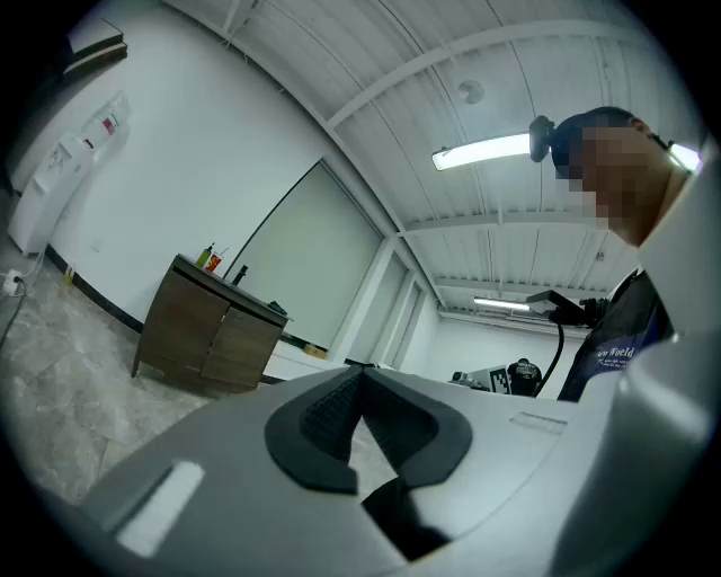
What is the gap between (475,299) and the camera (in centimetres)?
332.4

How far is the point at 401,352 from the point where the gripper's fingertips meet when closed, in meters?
3.815

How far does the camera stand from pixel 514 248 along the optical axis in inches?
85.39

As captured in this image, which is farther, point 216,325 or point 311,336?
point 311,336

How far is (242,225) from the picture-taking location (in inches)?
49.70

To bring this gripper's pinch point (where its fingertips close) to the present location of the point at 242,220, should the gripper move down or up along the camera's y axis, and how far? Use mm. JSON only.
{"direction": "up", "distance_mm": 631}

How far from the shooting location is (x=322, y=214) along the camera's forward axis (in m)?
2.042

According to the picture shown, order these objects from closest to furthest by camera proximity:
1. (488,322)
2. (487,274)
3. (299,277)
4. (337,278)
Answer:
(299,277) → (337,278) → (487,274) → (488,322)

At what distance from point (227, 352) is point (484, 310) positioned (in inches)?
210.53

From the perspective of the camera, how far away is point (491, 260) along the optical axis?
2.666 metres

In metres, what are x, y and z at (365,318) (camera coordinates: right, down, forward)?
(0.094, 0.534, 2.798)

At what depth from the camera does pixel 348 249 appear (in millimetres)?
2406

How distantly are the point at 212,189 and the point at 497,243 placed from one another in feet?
12.118

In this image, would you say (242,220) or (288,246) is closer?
(242,220)

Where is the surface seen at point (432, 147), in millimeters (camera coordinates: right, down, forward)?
(831, -1611, 1546)

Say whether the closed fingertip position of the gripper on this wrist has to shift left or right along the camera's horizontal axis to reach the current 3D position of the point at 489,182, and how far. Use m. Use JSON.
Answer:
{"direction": "right", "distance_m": 1.559}

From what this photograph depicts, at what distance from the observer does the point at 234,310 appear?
0.830m

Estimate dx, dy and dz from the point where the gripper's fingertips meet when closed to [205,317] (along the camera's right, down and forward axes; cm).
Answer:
(-84.1, 11.3, 61.3)

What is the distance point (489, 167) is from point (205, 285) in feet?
9.058

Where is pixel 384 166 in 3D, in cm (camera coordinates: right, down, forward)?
(33.9, -165.0, 203.0)

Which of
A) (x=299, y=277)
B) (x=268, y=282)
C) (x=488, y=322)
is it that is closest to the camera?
(x=268, y=282)

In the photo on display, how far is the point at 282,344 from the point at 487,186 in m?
3.066

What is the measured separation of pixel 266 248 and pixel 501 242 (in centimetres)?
328.0

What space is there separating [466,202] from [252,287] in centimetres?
283.6

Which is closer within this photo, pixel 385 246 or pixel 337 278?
pixel 337 278

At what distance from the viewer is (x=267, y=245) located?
159.6 cm

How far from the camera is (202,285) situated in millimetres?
709
